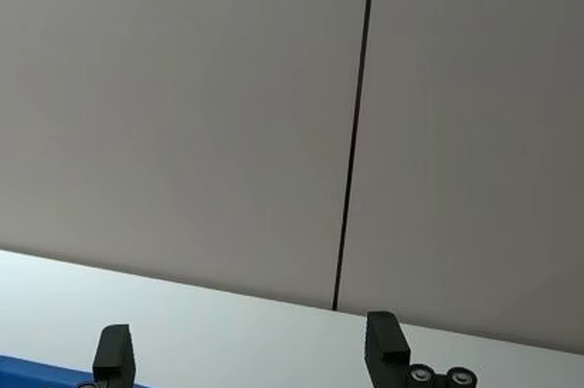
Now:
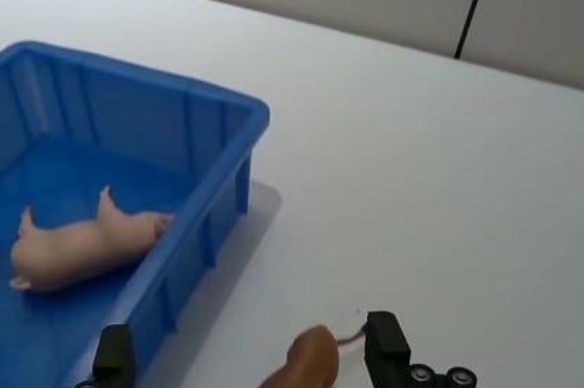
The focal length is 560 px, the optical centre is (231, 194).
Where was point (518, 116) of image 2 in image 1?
hidden
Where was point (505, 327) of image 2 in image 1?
out of view
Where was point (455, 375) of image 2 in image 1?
on the gripper
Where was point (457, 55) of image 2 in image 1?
[334, 307]
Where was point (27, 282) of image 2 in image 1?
out of view
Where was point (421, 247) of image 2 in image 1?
out of view
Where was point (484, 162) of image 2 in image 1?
out of view
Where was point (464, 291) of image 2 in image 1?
out of view
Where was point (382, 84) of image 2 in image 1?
[273, 342]
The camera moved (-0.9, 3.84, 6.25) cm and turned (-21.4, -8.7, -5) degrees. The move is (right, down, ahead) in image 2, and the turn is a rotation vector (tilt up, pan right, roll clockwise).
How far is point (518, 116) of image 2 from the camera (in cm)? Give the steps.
In image 1: hidden, so can't triangulate
Depth by eye ~ 43.4 cm
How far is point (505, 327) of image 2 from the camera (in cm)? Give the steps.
In image 1: out of view, so can't triangulate
Depth by eye ~ 29.9 cm
